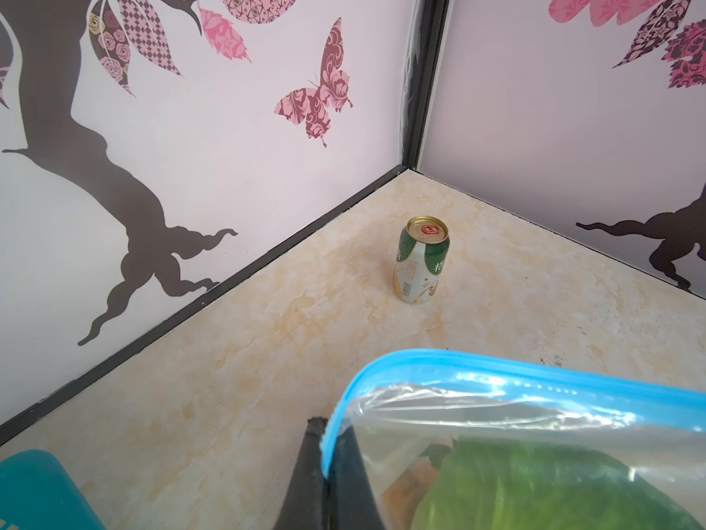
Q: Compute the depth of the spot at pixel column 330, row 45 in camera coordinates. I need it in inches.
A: ~19.5 inches
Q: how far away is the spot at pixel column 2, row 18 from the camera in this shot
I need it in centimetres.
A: ~22.3 centimetres
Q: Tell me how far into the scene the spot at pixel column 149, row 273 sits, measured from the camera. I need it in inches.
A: ~16.5 inches
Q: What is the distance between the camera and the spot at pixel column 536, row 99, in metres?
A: ~0.587 metres
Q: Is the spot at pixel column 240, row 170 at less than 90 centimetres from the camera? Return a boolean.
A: true
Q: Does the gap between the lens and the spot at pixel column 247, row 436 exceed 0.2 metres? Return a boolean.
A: true
